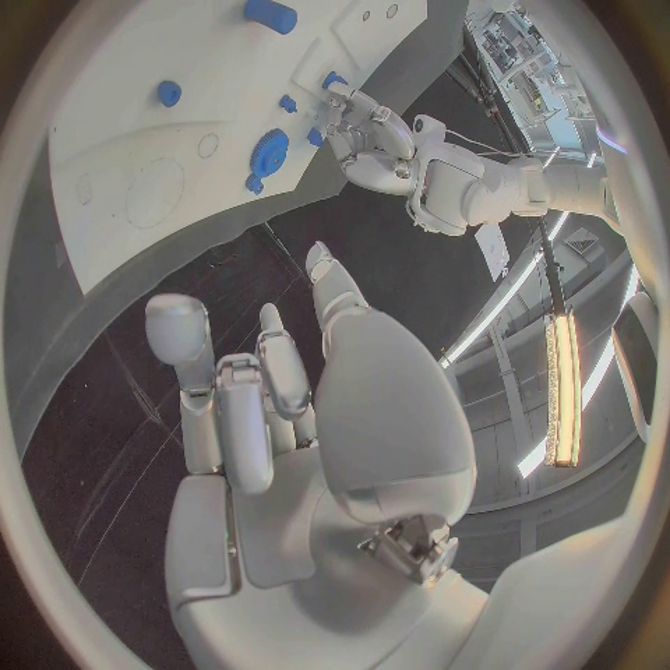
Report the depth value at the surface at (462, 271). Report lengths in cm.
96.2 cm
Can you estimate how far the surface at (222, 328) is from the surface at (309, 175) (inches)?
22.5 in
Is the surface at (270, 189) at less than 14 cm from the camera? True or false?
false
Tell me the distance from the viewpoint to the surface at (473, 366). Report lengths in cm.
219.3 cm
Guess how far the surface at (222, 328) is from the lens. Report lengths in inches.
27.5 in
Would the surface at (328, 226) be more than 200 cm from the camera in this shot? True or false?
false
